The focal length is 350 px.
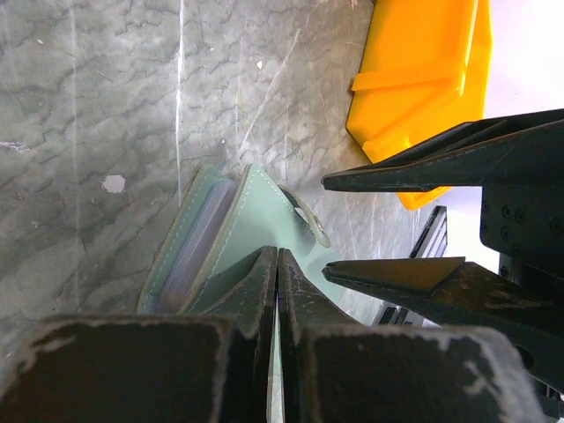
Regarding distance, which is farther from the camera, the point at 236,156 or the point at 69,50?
the point at 236,156

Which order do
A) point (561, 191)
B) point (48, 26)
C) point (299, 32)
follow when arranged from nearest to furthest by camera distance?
1. point (48, 26)
2. point (561, 191)
3. point (299, 32)

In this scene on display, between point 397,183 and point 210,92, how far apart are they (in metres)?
0.088

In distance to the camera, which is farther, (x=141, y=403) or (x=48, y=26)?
(x=48, y=26)

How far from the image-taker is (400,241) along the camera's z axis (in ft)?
1.306

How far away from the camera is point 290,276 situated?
10.8 cm

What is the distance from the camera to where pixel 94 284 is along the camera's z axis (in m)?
0.116

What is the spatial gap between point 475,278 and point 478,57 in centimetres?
26.8

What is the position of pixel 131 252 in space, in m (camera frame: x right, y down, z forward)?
(-0.055, 0.014, 0.126)

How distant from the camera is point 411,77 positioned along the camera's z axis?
226 mm

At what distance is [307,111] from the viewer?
8.42 inches

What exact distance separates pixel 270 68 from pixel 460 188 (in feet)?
1.619

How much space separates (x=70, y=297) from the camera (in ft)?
0.359

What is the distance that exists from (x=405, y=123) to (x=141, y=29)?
0.165 meters

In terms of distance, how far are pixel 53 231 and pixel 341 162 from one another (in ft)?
0.646

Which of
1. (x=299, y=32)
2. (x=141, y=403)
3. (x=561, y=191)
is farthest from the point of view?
(x=299, y=32)

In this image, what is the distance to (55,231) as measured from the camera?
104 mm

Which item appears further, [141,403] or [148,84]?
[148,84]

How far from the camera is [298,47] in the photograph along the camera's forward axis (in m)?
0.201

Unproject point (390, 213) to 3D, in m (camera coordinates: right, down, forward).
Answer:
(0.115, 0.000, 0.360)

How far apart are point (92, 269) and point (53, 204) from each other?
25 mm

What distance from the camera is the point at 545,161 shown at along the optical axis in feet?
0.326

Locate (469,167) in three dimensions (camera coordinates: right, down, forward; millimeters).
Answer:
(63, -15, 115)
